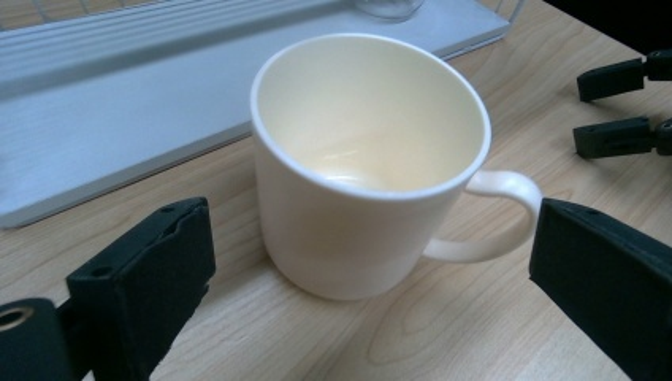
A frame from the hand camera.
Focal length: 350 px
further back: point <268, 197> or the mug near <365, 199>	Point <268, 197>
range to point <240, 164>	209 mm
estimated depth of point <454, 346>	163 mm
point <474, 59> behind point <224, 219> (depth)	117 mm
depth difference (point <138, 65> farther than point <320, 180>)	130 mm
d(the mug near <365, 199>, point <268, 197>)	45 mm
